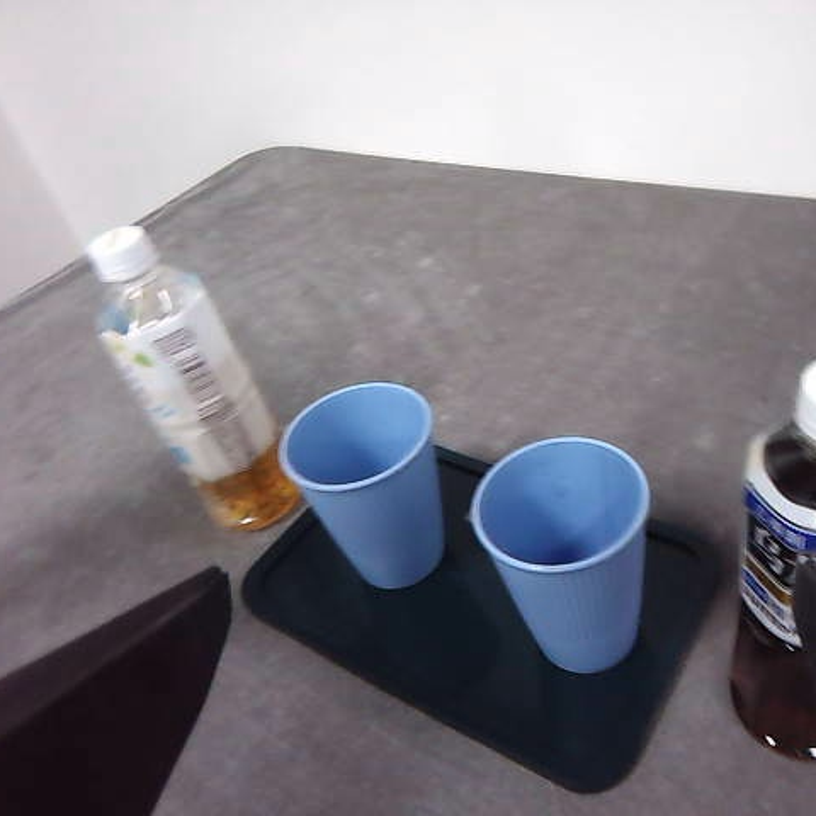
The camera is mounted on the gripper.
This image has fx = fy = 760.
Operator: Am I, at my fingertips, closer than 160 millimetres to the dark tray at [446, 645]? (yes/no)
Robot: No.
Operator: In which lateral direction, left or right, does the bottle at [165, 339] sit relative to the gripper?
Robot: left
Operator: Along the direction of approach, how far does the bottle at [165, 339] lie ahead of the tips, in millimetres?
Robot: 296
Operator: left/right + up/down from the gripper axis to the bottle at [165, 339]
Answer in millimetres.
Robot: left by 186, then down by 44
